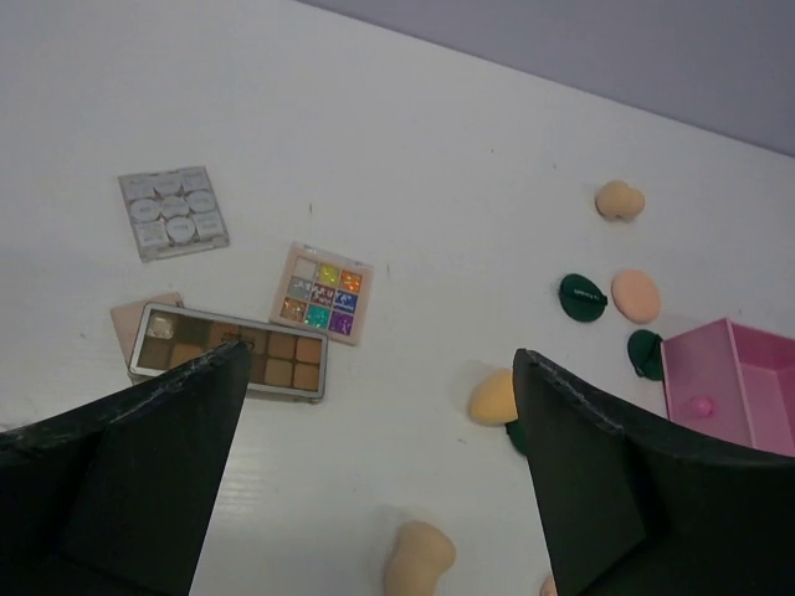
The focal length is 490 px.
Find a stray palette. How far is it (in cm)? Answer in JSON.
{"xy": [172, 205], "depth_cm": 37.4}
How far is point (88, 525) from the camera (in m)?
0.075
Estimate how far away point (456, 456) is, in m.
0.380
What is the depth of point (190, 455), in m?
0.111
